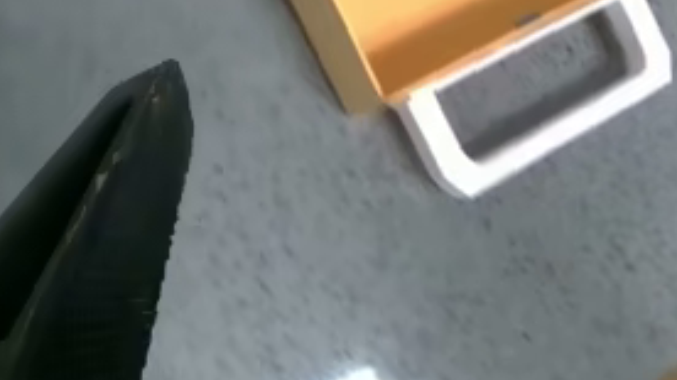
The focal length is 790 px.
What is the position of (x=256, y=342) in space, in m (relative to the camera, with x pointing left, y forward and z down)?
(0.035, 0.372, 0.068)

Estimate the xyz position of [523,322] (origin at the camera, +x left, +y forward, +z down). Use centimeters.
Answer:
(-9.5, 40.4, 6.7)

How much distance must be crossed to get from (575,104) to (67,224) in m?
0.370

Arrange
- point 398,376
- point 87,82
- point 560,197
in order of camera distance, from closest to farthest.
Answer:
point 87,82, point 398,376, point 560,197

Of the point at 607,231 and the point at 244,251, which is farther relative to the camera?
the point at 607,231

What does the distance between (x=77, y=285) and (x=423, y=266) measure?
31.7cm

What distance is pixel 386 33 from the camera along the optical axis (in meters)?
0.394

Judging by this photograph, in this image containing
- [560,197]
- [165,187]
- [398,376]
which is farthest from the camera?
[560,197]

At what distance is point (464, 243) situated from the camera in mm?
399

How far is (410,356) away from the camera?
1.274 ft

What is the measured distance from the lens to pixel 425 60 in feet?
1.301

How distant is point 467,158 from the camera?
36.6 centimetres

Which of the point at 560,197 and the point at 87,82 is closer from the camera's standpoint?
the point at 87,82

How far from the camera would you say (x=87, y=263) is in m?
0.086

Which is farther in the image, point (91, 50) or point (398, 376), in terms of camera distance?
point (398, 376)

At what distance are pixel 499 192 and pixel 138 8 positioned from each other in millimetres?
198

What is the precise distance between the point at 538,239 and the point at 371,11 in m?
0.146

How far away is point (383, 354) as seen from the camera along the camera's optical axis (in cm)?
38.5

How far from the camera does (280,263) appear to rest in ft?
1.236

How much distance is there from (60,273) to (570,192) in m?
0.366

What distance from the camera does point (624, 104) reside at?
0.391m

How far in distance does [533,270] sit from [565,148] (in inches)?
2.68

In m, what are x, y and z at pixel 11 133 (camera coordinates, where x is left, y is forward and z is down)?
(0.138, 0.353, -0.025)
